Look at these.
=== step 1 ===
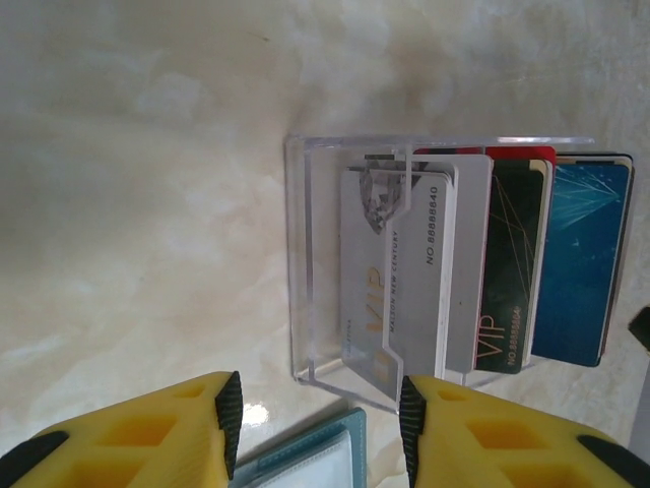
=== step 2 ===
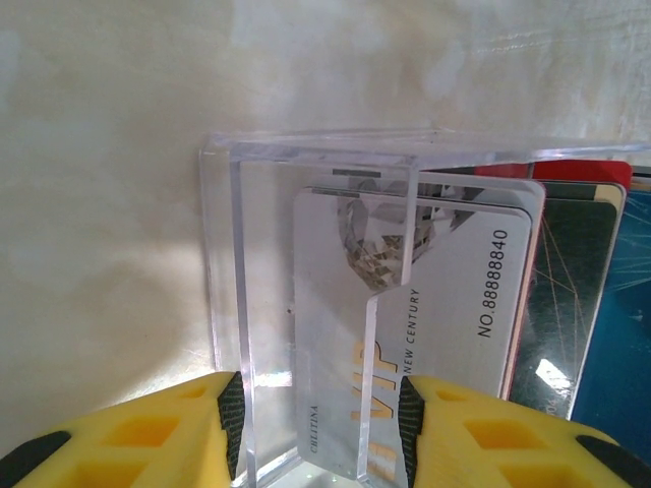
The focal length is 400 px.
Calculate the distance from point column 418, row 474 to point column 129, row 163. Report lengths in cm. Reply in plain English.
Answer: It comes to 8.6 centimeters.
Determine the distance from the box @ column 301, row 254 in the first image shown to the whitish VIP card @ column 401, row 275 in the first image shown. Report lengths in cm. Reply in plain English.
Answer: Best guess: 4.4 centimeters.
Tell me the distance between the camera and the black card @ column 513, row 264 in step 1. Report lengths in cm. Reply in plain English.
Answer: The camera is 15.8 centimeters from the black card @ column 513, row 264 in step 1.
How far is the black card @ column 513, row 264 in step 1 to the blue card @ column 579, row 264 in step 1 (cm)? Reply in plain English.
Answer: Looks like 3.1 centimeters.
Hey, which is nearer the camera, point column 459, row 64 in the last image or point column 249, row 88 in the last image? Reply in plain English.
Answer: It looks like point column 249, row 88 in the last image is nearer.
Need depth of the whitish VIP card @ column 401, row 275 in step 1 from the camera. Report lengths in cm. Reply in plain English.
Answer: Close to 14.5 centimeters.
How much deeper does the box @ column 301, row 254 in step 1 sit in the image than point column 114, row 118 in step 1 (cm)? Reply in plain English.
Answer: The box @ column 301, row 254 in step 1 sits 5.0 centimeters further back.
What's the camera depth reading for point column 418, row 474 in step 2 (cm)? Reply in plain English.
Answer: The camera is 7.9 centimeters from point column 418, row 474 in step 2.
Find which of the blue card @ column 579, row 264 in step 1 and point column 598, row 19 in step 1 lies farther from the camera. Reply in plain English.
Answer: Point column 598, row 19 in step 1 sits farther back.
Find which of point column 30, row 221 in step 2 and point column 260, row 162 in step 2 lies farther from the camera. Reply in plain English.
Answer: That would be point column 260, row 162 in step 2.
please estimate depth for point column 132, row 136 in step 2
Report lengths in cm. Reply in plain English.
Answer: Somewhere near 8.1 centimeters.
